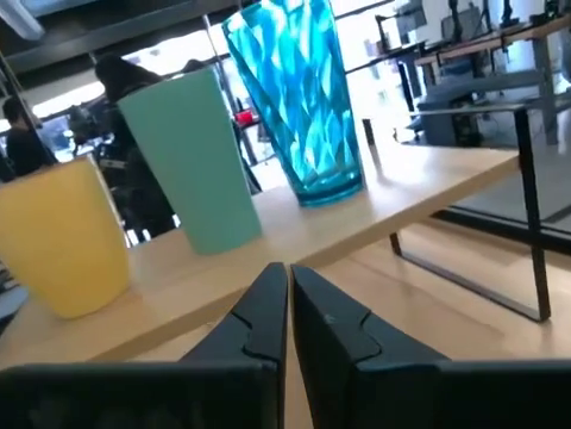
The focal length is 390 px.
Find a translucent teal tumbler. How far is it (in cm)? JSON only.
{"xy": [281, 36], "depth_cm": 28.4}
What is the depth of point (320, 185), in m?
0.318
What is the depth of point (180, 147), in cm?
27.3
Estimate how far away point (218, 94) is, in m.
0.282
